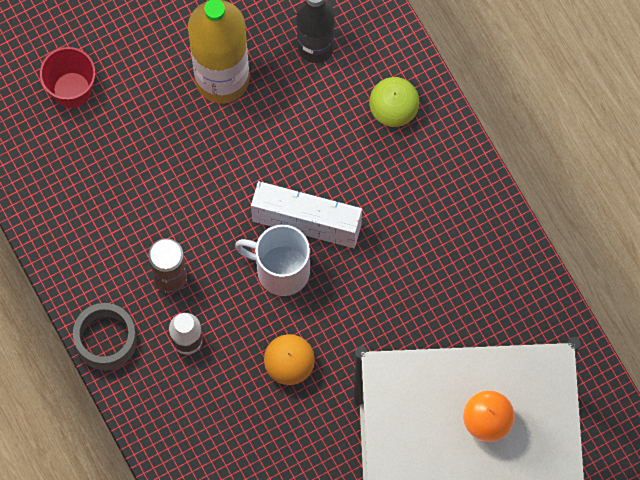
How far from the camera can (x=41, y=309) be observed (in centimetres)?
534.0

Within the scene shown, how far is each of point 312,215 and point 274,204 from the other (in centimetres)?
6.2

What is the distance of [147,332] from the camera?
4505 mm

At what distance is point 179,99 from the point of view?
4.613 metres

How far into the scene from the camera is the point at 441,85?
4.618m

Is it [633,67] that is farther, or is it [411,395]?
[633,67]

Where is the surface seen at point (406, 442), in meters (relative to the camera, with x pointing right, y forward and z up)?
(0.125, 4.139, -0.292)

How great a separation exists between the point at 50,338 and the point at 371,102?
1042 mm

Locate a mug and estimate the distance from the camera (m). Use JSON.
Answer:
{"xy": [280, 259], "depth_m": 4.533}

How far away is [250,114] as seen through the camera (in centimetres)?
460.6

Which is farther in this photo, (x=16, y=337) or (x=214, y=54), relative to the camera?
(x=16, y=337)

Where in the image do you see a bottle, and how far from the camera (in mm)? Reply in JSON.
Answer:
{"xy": [219, 51], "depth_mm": 4385}

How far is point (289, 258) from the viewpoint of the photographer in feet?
14.875

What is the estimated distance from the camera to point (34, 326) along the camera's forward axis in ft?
17.489

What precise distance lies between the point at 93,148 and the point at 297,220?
0.364 meters

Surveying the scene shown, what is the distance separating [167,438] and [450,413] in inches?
20.74

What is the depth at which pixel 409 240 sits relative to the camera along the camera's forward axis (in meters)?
4.546

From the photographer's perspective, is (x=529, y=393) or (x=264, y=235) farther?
(x=264, y=235)

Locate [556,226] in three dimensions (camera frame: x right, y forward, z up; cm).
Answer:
(44.3, 538.1, 2.5)
